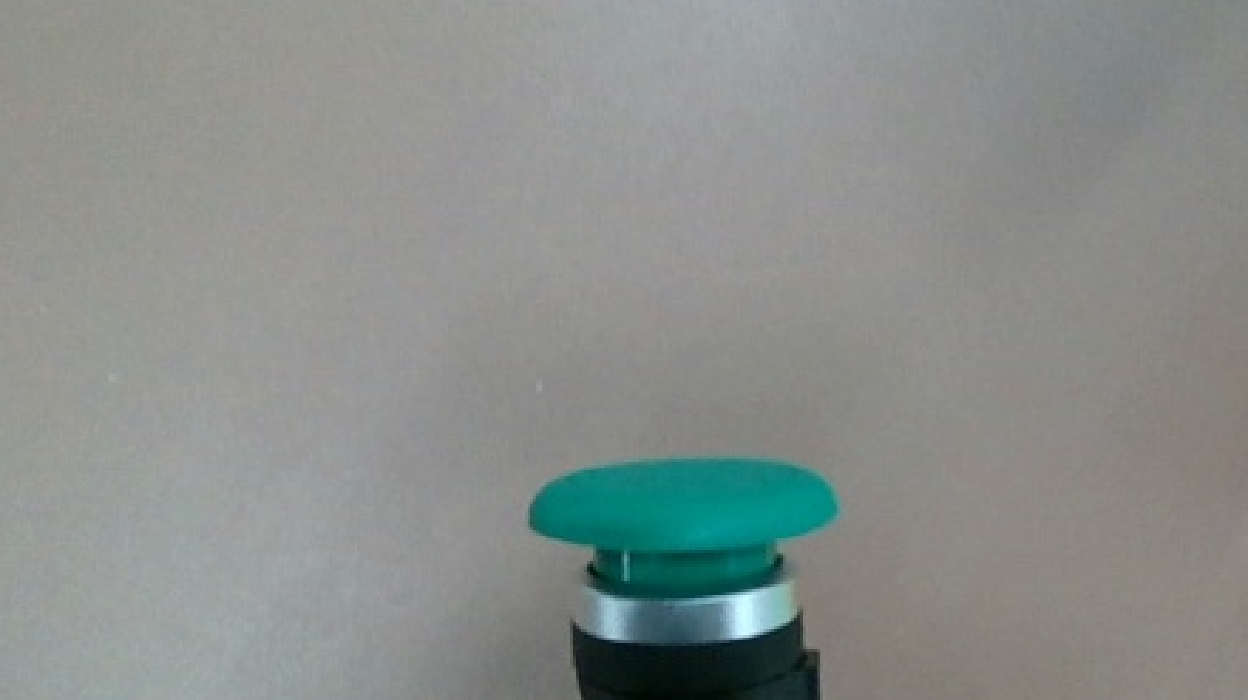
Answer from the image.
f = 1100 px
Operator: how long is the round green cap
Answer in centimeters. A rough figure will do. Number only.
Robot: 3
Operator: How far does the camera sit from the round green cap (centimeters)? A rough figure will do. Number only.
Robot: 13
